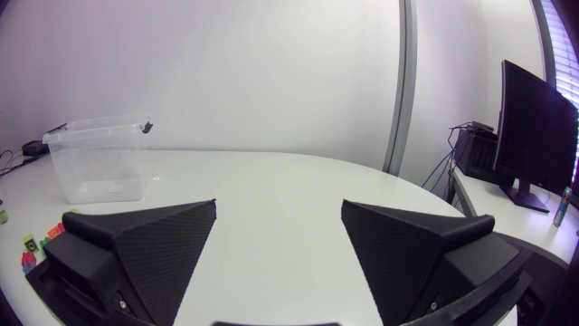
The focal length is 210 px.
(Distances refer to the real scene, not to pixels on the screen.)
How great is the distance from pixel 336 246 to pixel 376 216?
0.293m

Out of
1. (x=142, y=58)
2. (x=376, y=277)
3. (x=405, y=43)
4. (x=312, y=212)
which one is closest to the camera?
(x=376, y=277)

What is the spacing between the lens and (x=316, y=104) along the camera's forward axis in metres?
0.804

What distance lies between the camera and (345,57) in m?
0.758

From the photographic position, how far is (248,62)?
70.6 cm

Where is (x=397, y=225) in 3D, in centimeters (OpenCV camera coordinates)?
(3.9, 2.4, 5.8)

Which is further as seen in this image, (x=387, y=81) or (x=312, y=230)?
(x=387, y=81)

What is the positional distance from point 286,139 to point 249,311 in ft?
2.246

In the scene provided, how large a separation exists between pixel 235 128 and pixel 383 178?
22.33 inches

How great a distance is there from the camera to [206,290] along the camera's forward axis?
0.709 feet

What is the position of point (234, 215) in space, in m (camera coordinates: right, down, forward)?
(-0.093, 0.126, 0.390)

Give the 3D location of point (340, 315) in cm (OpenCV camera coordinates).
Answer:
(7.4, 20.4, 19.0)

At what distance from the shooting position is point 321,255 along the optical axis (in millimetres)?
301

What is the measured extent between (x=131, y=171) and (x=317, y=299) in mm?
423

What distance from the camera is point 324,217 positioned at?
407 millimetres

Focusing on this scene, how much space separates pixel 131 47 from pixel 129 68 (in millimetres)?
88

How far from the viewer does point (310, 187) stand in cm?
53.8

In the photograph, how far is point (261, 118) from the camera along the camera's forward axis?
2.572ft

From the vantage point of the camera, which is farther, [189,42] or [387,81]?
[387,81]

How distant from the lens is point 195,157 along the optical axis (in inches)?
26.98

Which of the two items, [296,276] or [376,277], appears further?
[296,276]

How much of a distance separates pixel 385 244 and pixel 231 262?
274mm

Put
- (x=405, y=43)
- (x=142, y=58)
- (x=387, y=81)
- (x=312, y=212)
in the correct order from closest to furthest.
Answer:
(x=312, y=212) < (x=405, y=43) < (x=142, y=58) < (x=387, y=81)
